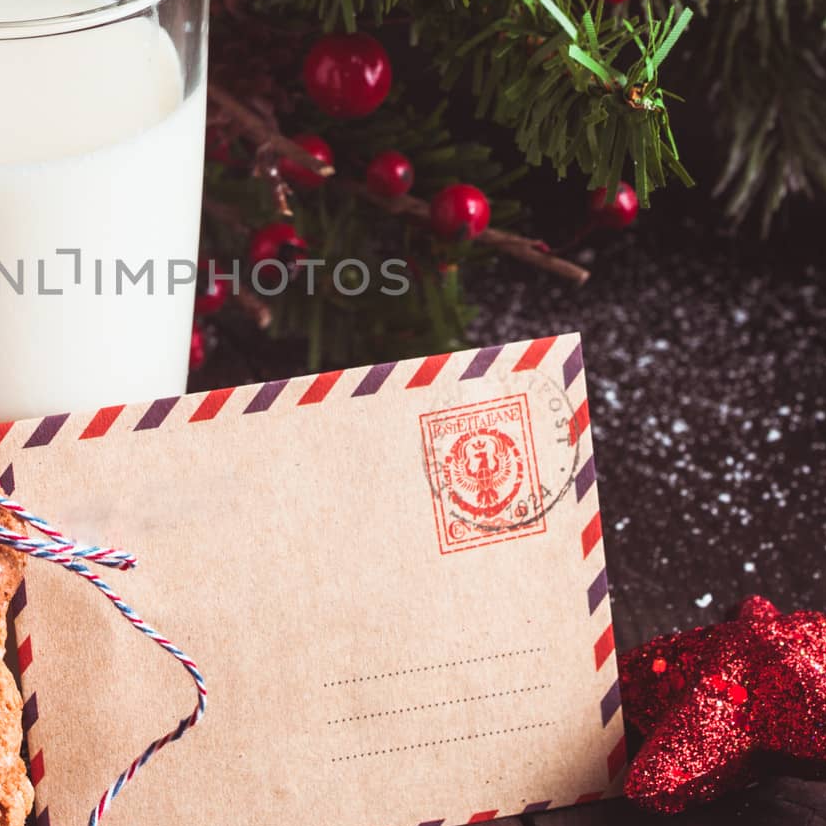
Query: What depth would a depth sensor at the camera report for the red glitter star ornament located at (761, 698) in cm? Just the number.
Result: 47.5
Query: Can you tell how far the kraft paper envelope is from the camera in cm? Just the number.
Result: 47.6
Query: Using depth, how far is the kraft paper envelope located at (319, 612) from the red glitter star ornament located at (761, 698) in cm? Just the number.
Result: 7.5
